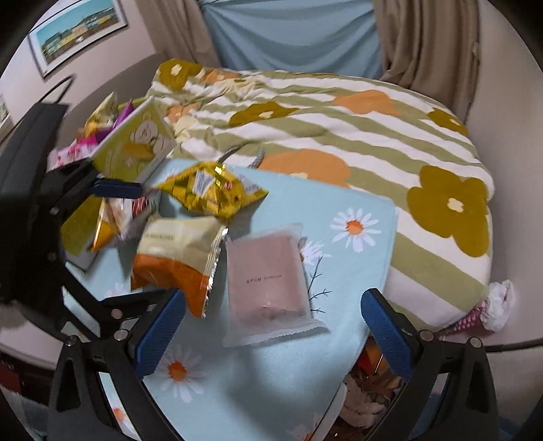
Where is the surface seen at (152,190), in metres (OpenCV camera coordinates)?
(-0.143, -0.049, 0.218)

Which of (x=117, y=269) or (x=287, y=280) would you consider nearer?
(x=287, y=280)

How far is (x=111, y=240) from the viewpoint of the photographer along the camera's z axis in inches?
7.83

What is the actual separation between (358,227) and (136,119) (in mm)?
361

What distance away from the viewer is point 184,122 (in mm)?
793

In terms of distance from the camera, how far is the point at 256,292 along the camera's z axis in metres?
0.162

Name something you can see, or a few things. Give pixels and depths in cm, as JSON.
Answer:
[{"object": "flat pinkish-brown packet", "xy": [268, 274], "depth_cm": 16.7}, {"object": "light blue daisy cloth", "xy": [299, 366], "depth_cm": 15.0}, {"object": "green snack box", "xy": [135, 149], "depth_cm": 27.3}, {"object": "striped flower blanket", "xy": [356, 142], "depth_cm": 55.3}]

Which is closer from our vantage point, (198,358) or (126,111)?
(198,358)

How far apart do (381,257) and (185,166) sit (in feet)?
1.058

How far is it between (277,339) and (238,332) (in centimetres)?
3.5

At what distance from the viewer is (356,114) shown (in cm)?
61.5

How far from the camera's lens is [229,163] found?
601mm

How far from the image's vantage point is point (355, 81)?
0.711 meters

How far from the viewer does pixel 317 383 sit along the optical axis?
5.40 inches

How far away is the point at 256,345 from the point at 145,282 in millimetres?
135

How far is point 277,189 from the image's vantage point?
0.849 feet

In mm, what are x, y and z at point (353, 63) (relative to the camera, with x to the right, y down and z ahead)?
(529, -1091, 943)

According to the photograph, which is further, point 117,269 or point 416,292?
point 416,292
